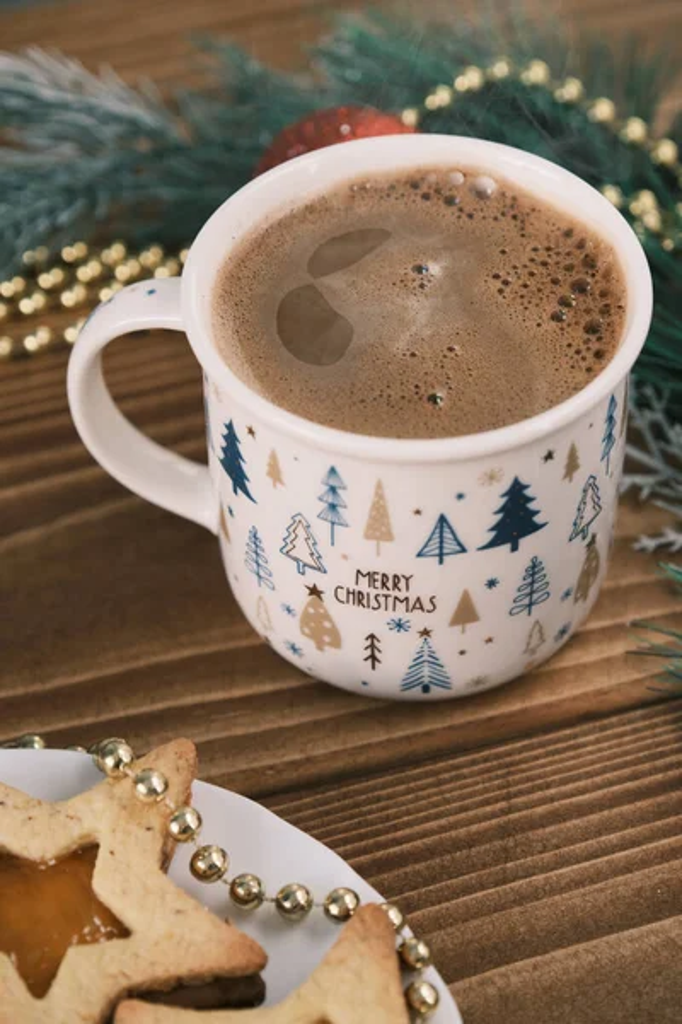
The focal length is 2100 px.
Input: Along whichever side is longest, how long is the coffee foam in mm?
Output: 81 millimeters
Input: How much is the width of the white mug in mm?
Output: 105 millimeters
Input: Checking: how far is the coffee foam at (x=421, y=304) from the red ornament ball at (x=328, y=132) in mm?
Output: 61 millimeters
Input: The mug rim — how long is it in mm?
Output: 93 millimeters
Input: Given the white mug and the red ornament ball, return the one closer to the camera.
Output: the white mug
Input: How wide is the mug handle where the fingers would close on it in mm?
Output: 29 millimeters
